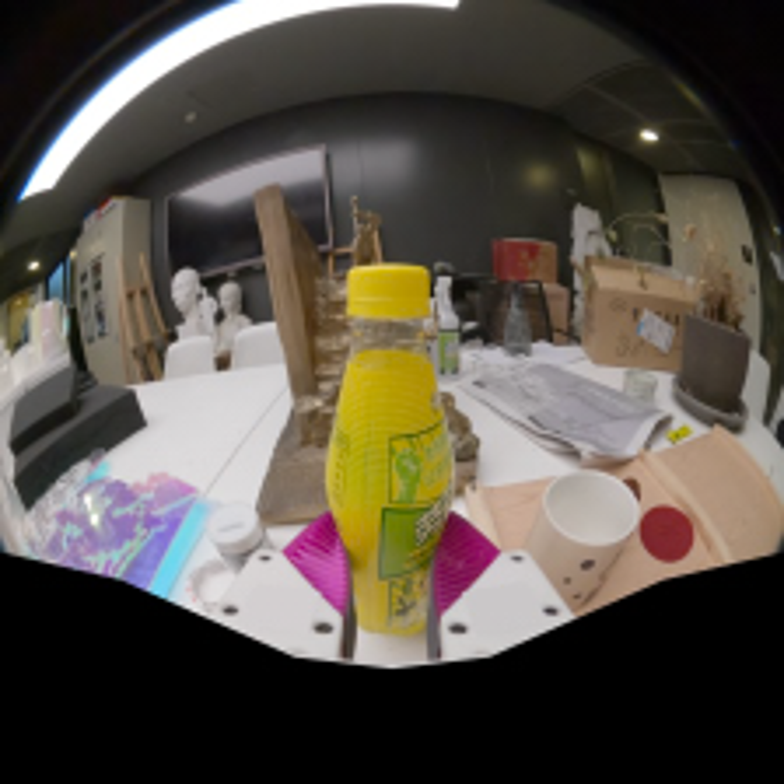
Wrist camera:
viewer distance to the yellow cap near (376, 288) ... 94 mm
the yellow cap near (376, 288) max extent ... 27 mm
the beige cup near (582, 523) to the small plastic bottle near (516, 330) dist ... 649 mm
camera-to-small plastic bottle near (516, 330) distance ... 776 mm
